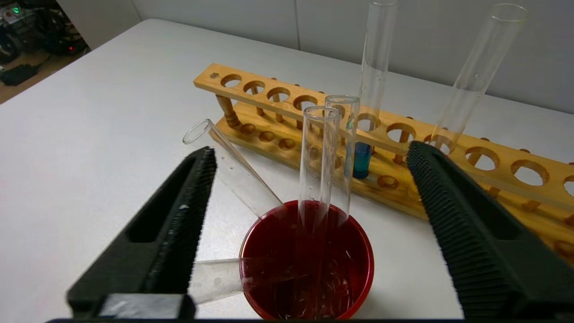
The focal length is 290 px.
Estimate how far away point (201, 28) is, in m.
0.593
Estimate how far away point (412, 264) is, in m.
0.252
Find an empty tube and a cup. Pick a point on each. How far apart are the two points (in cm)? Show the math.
Empty tube: pixel (470, 76), depth ≈ 16.5 cm
Cup: pixel (368, 264), depth ≈ 16.9 cm
Offset in the image plane ≈ 12.2 cm
Depth offset = 16.9 - 16.5 = 0.4 cm
Distance = sqrt(offset in the image plane^2 + depth offset^2) = sqrt(12.2^2 + 0.4^2) = 12.2 cm
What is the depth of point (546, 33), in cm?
30.2
